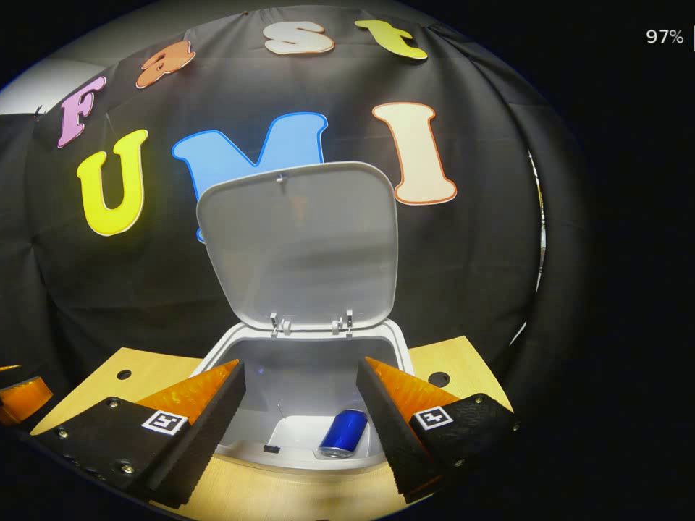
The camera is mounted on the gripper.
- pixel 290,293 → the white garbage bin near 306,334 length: 6.1 cm
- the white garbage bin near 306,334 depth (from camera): 25.3 cm
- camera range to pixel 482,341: 62.7 cm
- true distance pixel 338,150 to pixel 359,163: 30.2 cm
